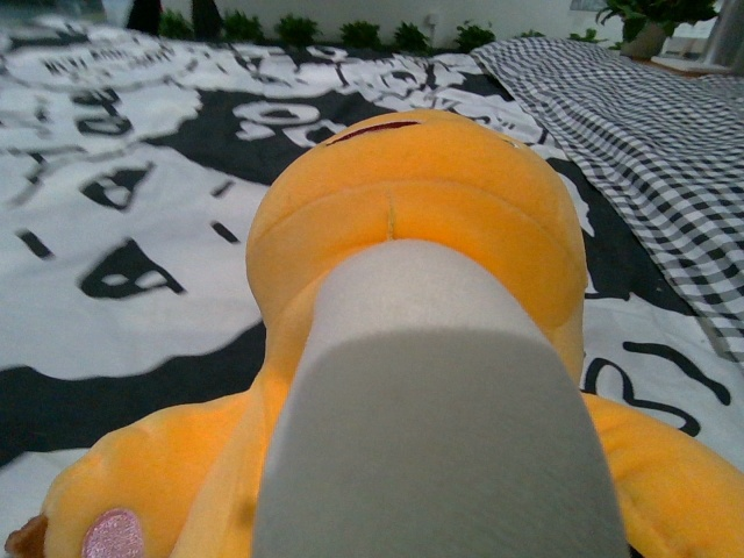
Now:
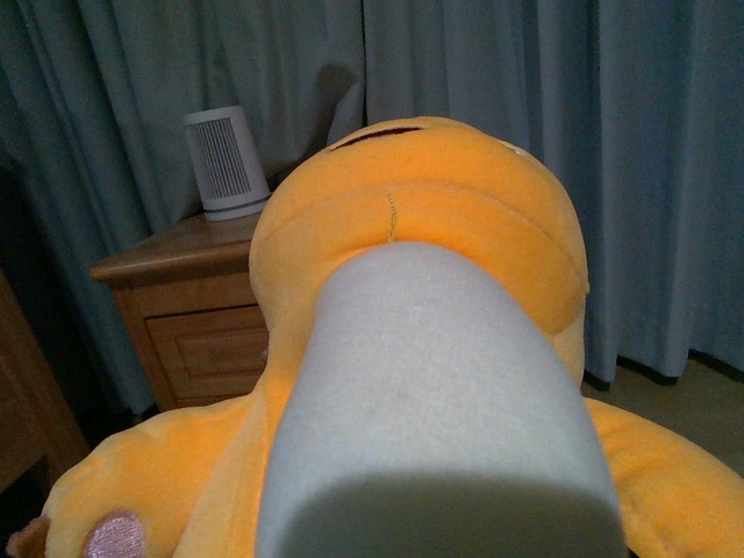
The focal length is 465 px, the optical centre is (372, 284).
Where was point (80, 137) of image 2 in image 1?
out of view
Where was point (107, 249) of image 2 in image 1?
out of view
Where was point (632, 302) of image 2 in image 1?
hidden
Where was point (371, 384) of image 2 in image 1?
moved
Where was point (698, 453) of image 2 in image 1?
on the gripper
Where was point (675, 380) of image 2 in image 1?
hidden
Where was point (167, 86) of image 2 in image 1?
out of view
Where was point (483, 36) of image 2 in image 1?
out of view
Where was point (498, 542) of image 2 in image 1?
on the gripper
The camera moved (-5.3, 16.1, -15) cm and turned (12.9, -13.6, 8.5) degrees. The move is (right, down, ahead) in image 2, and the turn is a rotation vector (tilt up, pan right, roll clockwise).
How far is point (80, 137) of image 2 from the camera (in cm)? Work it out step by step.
Match in image 1: out of view, so can't triangulate
Depth by eye ≈ 96.2 cm
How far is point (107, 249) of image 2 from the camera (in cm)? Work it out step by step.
Match in image 1: out of view, so can't triangulate
Depth by eye ≈ 108.0 cm
